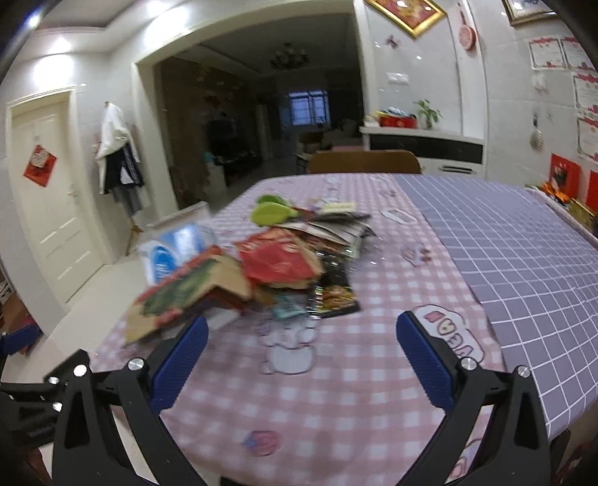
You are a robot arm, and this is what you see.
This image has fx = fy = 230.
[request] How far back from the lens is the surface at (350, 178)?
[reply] 0.737 meters from the camera.
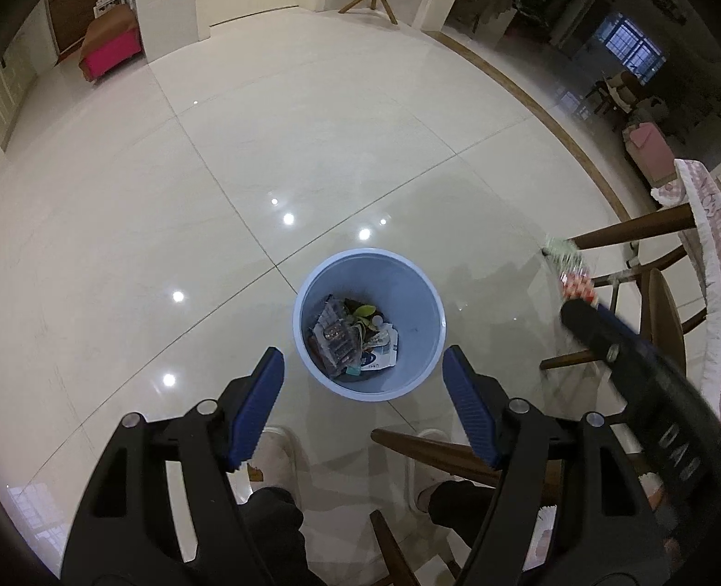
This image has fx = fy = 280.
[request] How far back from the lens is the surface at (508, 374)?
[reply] 0.737 meters from the camera.
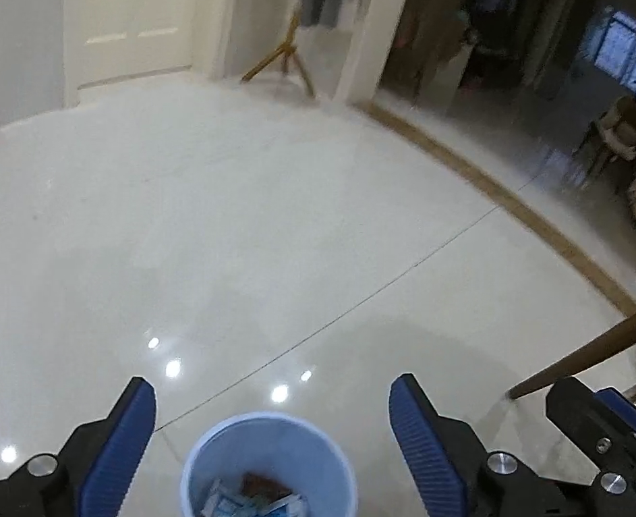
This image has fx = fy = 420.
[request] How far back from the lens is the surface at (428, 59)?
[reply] 2.514 meters from the camera.
